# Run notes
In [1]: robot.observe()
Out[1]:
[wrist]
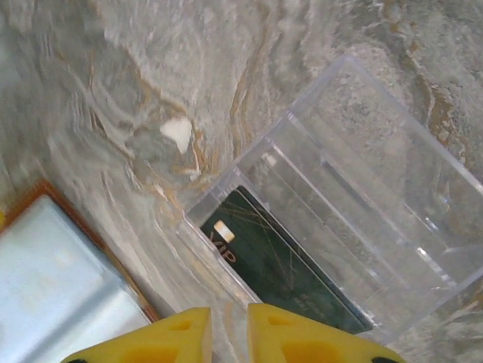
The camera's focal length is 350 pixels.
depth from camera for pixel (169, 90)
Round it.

0.22 metres

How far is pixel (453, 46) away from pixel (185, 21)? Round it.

0.16 metres

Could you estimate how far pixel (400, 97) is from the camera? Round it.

0.21 metres

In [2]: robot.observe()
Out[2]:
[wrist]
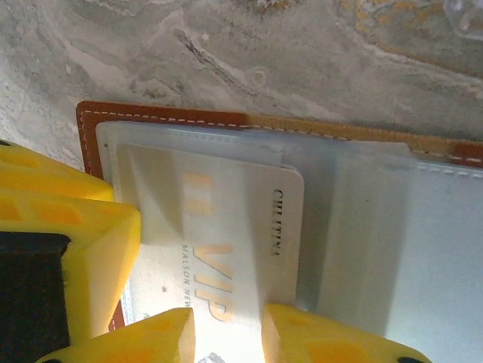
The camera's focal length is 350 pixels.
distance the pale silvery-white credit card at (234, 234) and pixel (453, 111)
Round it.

0.05 metres

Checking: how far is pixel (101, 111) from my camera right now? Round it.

0.11 metres

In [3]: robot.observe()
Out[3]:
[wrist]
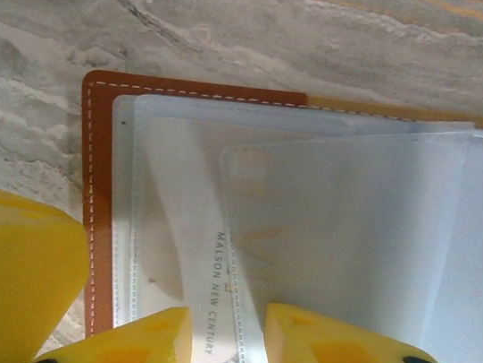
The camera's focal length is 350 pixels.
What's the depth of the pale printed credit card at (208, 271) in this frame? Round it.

0.10 metres

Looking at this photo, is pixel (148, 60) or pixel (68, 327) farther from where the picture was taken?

pixel (68, 327)

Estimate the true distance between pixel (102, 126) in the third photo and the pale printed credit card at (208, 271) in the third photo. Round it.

0.05 metres

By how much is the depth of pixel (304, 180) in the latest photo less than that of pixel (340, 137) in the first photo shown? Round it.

0.12 metres

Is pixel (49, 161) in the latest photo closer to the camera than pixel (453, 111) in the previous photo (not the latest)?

no

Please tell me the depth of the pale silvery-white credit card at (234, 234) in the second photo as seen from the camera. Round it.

0.09 metres

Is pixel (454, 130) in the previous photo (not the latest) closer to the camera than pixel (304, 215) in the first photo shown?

yes

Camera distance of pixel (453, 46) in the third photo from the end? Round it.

0.21 metres

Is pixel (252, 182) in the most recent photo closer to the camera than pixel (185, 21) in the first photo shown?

yes

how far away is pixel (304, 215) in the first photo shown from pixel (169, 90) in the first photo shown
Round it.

0.11 metres

